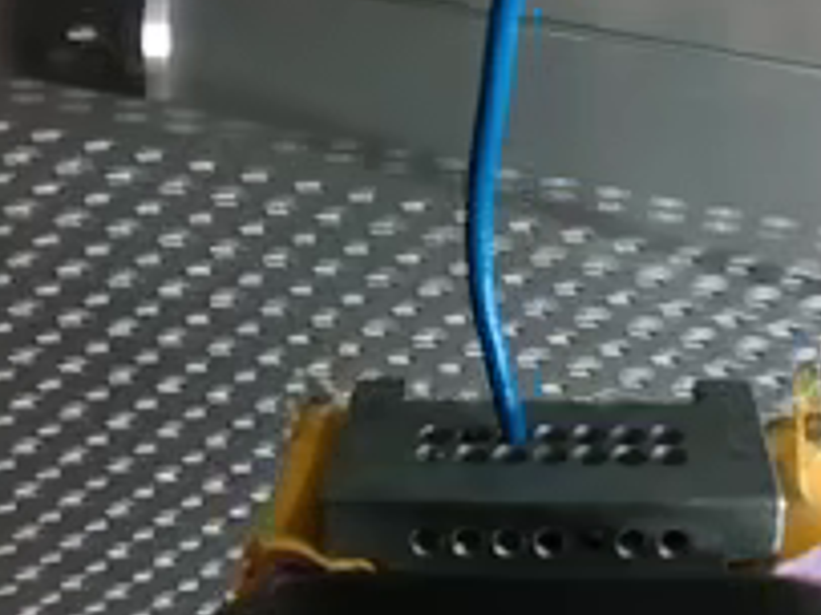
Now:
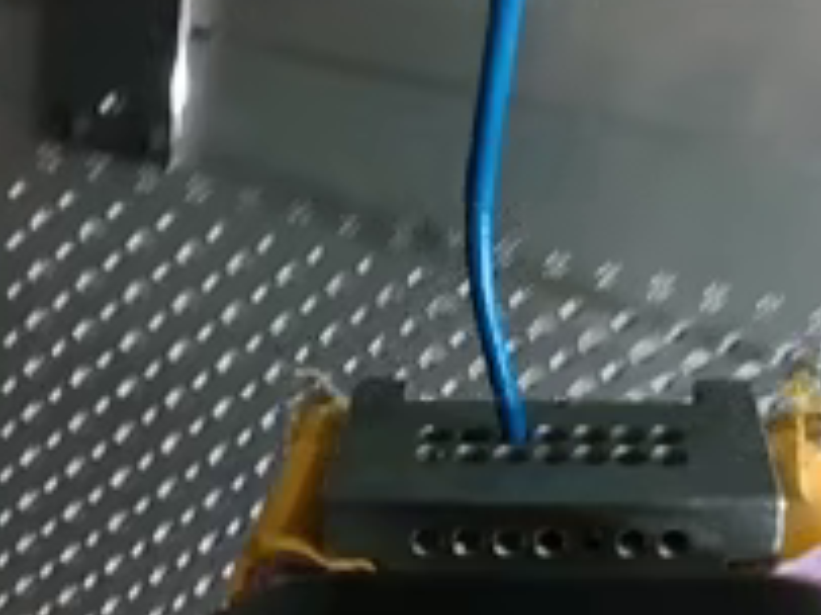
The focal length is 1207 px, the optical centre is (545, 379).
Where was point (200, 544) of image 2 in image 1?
[208, 485]
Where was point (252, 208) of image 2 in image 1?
[241, 140]
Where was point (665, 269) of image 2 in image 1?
[671, 192]
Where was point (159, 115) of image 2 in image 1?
[135, 45]
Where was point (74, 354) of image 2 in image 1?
[64, 293]
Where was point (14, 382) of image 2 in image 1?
[5, 323]
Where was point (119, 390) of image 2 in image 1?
[111, 330]
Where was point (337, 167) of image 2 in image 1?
[327, 94]
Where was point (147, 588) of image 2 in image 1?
[157, 531]
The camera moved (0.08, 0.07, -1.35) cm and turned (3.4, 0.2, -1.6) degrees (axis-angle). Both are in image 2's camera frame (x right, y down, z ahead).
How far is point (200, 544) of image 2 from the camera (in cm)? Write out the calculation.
Match in image 1: (208, 485)
Lens distortion: small
Without the rotation = (208, 485) rotated by (-3.4, -0.2, 1.6) degrees = (197, 548)
Shift in y = 548 - 544 = 4 px, too small to triangulate
Depth ≈ 51.0 cm
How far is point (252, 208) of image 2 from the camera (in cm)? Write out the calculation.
Match in image 1: (241, 140)
Lens distortion: small
Without the rotation = (241, 140) rotated by (-3.4, -0.2, 1.6) degrees = (245, 205)
Shift in x = 245 - 252 = -7 px, too small to triangulate
Depth ≈ 46.2 cm
